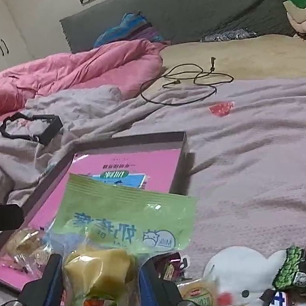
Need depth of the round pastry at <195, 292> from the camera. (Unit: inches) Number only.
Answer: 6.9
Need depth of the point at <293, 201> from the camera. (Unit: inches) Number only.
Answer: 9.0
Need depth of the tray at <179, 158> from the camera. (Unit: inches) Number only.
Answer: 13.1
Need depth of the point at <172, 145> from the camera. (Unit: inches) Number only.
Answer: 15.9
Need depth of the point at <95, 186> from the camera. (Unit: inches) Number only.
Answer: 5.5
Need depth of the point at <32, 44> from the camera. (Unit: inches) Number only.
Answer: 102.4
